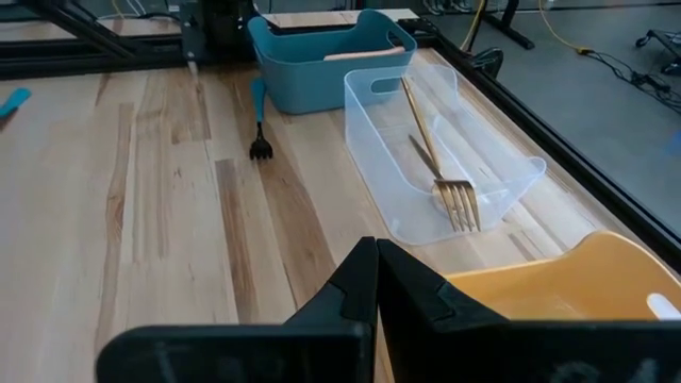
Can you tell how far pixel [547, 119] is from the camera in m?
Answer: 2.11
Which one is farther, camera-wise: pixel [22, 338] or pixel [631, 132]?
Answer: pixel [631, 132]
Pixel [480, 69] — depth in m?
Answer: 0.56
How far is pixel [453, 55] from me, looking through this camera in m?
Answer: 0.60
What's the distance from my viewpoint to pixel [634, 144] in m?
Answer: 2.02
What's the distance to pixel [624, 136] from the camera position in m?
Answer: 2.06
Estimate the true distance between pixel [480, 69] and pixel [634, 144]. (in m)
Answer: 2.08
